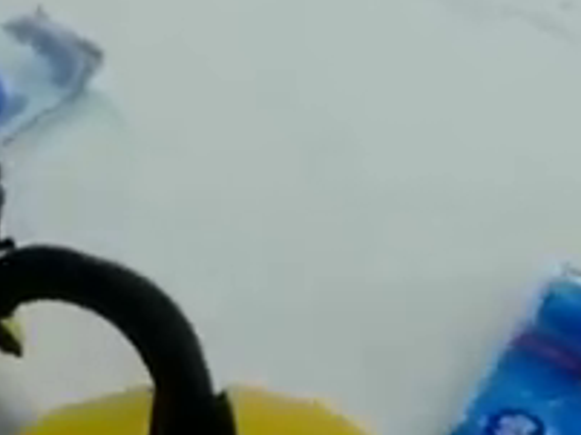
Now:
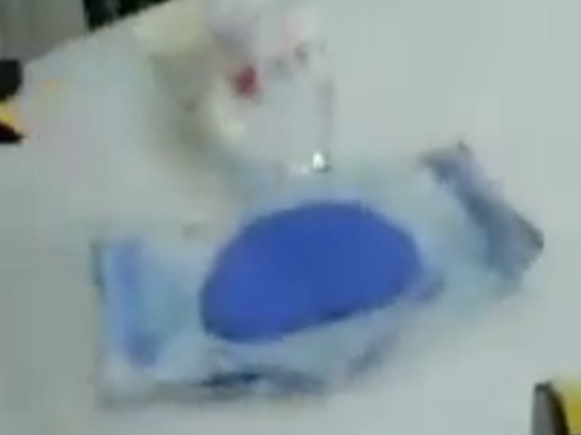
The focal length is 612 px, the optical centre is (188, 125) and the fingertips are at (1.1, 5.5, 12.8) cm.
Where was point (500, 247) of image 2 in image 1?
[68, 69]
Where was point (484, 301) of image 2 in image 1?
[56, 107]
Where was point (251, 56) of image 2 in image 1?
out of view
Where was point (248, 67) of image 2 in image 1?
out of view
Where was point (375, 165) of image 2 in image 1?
out of view
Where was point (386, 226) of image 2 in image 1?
out of view
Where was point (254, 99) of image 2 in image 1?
out of view
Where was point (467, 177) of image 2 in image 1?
[41, 29]
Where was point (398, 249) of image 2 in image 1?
out of view
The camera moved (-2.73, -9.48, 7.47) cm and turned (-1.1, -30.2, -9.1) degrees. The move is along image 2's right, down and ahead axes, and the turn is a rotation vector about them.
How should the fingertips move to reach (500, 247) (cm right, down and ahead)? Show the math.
Match in image 1: (68, 69)
Lens distortion: too large to triangulate
Depth ≈ 26.1 cm
Right of the camera ≈ 14.9 cm
Down from the camera ≈ 5.8 cm
Offset = (right, down, depth) - fingertips = (14.9, 5.8, 26.1) - (1.1, 5.5, 12.8) = (13.8, 0.3, 13.3) cm
Between the fingers? no
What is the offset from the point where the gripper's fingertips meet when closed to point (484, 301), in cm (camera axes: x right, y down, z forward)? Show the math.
Match in image 1: (56, 107)
Lens distortion: too large to triangulate
Depth ≈ 25.7 cm
Right of the camera ≈ 14.0 cm
Down from the camera ≈ 8.3 cm
Offset = (right, down, depth) - fingertips = (14.0, 8.3, 25.7) - (1.1, 5.5, 12.8) = (12.9, 2.8, 12.9) cm
Between the fingers? no
